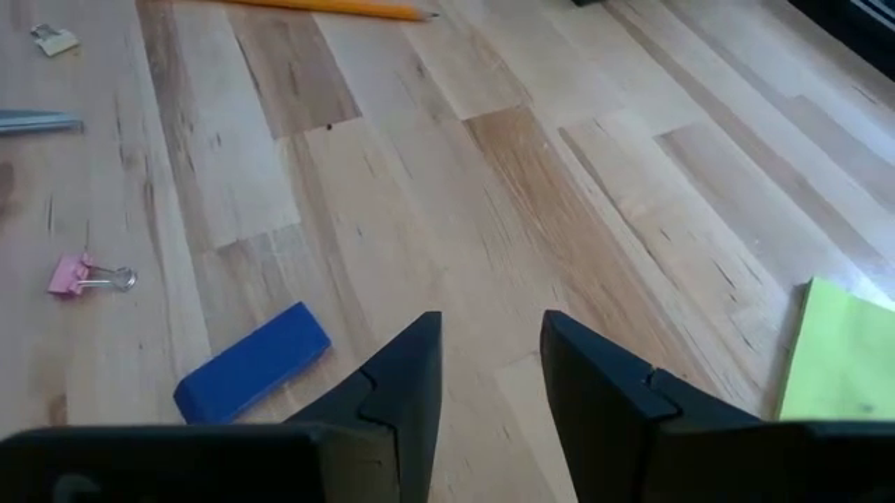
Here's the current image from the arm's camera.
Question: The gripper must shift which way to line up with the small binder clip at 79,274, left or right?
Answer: left

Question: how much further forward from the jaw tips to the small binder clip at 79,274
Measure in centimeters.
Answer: 5.6 cm

